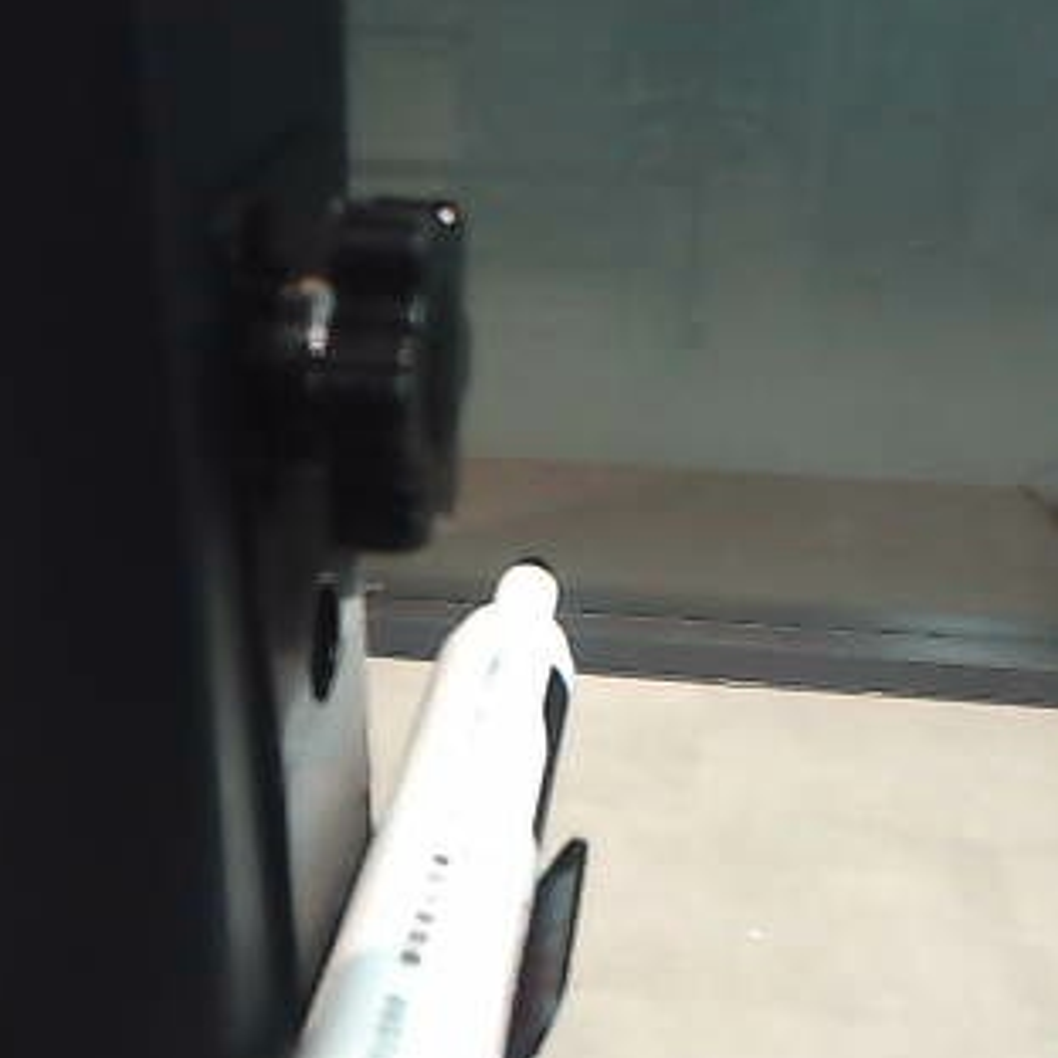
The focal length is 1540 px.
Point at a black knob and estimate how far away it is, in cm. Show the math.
Position in the image: (367, 350)
Edges: (366, 201), (366, 547)
Apparent size = 547 - 201 = 346 px
Real size ~ 2.1 cm
Distance from the camera = focal length * real size / apparent size = 1540 * 2.1 / 346 = 9.3 cm
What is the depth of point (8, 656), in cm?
9.2
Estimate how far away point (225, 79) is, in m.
0.083
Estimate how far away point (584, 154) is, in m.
1.604
